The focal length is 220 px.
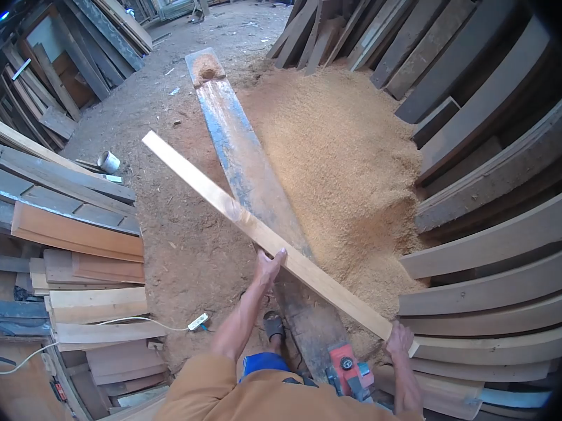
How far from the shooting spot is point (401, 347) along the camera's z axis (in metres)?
0.478

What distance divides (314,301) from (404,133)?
2.663 feet

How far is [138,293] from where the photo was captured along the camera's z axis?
1.247 metres

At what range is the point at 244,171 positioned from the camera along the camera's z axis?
0.824m

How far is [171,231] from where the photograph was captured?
143.3 centimetres

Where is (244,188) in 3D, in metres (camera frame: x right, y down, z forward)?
(-0.137, -0.081, 0.801)

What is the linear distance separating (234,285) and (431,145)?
1303mm

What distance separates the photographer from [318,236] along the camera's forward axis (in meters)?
0.910

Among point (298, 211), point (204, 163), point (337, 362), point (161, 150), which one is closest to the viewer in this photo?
point (337, 362)

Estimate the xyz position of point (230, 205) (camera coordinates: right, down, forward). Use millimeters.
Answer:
(-158, -16, 670)

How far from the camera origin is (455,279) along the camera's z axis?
0.701 meters

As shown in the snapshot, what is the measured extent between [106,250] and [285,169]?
1.275 m

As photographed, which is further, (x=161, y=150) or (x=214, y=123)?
(x=214, y=123)

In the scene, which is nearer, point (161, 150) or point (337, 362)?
point (337, 362)

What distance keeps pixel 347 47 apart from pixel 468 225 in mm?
1079

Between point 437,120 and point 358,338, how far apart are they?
1.128 m

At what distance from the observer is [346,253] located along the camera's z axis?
88.7cm

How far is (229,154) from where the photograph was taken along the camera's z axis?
85.0 cm

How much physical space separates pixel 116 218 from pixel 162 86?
5.713ft

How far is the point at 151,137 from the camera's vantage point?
28.97 inches

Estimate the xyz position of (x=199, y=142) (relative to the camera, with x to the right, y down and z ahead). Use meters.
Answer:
(-0.683, -0.581, 1.673)

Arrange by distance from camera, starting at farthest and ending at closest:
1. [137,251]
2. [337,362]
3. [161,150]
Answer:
1. [137,251]
2. [161,150]
3. [337,362]
